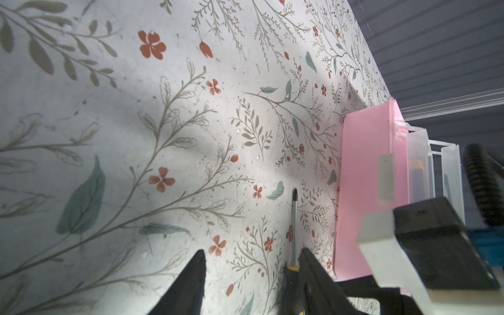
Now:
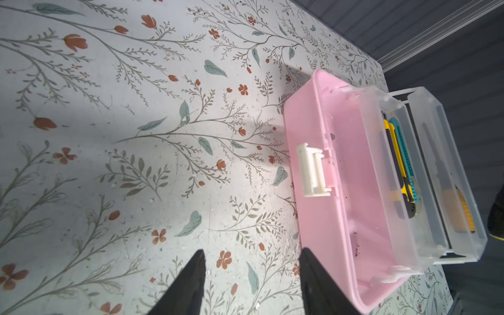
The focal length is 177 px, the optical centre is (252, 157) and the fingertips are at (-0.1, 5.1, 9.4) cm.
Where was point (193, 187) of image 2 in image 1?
[283, 159]
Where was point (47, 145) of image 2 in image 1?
[204, 70]
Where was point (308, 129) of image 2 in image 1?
[372, 146]
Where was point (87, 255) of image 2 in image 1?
[213, 186]
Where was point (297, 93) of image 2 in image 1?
[366, 111]
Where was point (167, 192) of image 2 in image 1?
[268, 155]
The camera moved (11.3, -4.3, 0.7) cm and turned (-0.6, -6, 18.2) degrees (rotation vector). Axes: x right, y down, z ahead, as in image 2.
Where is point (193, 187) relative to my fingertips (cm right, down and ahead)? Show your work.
Same point in image 1: (283, 159)
Lens distortion: small
Corrected for the turn = (283, 159) rotated by (0.6, 6, -18.2) degrees = (301, 144)
Disparity in x = 301 − 193 = 108 px
Pixels from centre = 301 − 252 = 49 px
Depth = (focal length × move right − pixels from centre × move ahead) ÷ disparity = (177 × 11.3 − 49 × 0.7) ÷ 108 = (2000.1 − 34.3) ÷ 108 = 1965.8 ÷ 108 = 18.2 cm
Right of the camera ≈ -6.0 cm
Down from the camera ≈ 2.8 cm
From the fingertips = (right, down, depth) − fingertips = (-6.0, 2.8, 18.2) − (-0.1, 5.1, 9.4) = (-5.9, -2.3, 8.8) cm
Is that point where the fingertips would close? no
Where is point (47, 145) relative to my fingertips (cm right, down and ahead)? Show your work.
Same point in image 1: (204, 70)
Lens distortion: small
Corrected for the turn = (204, 70) rotated by (0.6, 6, -18.2) degrees = (199, 86)
Disparity in x = 199 − 47 = 152 px
Pixels from centre = 199 − 252 = -53 px
Depth = (focal length × move right − pixels from centre × move ahead) ÷ disparity = (177 × 11.3 − (-53) × 0.7) ÷ 152 = (2000.1 − (-37.1)) ÷ 152 = 2037.2 ÷ 152 = 13.4 cm
Right of the camera = (x − centre x) × depth ÷ focal length = (47 − 252) × 13.4 ÷ 177 = -15.5 cm
Down from the camera = (y − centre y) × depth ÷ focal length = (145 − 157) × 13.4 ÷ 177 = -0.9 cm
From the fingertips = (right, down, depth) − fingertips = (-15.5, -0.9, 13.4) − (-0.1, 5.1, 9.4) = (-15.4, -6.0, 4.0) cm
Is that point where the fingertips would close? no
